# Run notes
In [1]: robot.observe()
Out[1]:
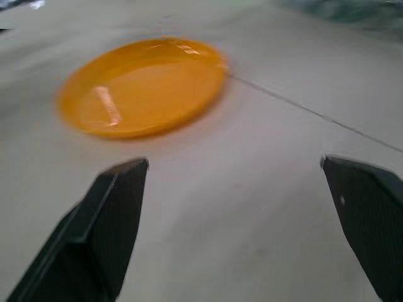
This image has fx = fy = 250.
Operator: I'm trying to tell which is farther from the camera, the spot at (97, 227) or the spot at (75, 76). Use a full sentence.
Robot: Looking at the spot at (97, 227) and the spot at (75, 76), the one further back is the spot at (75, 76).
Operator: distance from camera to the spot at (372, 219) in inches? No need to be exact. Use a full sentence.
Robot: From the viewpoint of this photo, the spot at (372, 219) is 3 inches away.
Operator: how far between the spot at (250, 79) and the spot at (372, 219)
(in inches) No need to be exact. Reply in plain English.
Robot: Straight-line distance, the spot at (250, 79) to the spot at (372, 219): 10 inches.
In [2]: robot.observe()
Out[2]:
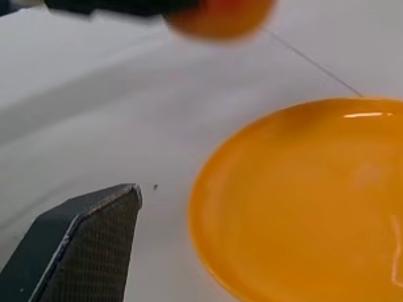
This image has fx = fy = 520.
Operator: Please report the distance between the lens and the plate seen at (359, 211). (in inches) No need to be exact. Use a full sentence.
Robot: The range from the camera to the plate seen at (359, 211) is 12 inches.
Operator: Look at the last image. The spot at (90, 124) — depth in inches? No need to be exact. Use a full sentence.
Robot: As far as I can tell, the spot at (90, 124) is 18 inches from the camera.
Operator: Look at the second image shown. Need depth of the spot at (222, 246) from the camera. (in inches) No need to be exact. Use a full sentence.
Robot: The z-distance from the camera to the spot at (222, 246) is 12 inches.
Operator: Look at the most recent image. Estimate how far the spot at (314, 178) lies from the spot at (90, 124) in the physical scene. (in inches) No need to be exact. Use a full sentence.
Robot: Going straight from the spot at (90, 124) to the spot at (314, 178) covers 8 inches.
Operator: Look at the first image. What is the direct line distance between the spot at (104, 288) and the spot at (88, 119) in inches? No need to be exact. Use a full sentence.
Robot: Going straight from the spot at (104, 288) to the spot at (88, 119) covers 9 inches.
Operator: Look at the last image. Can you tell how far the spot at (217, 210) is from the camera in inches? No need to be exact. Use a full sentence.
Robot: The camera sees the spot at (217, 210) at a depth of 13 inches.
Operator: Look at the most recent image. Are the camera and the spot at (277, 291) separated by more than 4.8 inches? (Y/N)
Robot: Y
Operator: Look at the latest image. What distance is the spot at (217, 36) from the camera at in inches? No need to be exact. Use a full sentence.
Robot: Along the camera's viewing axis, the spot at (217, 36) is 11 inches out.
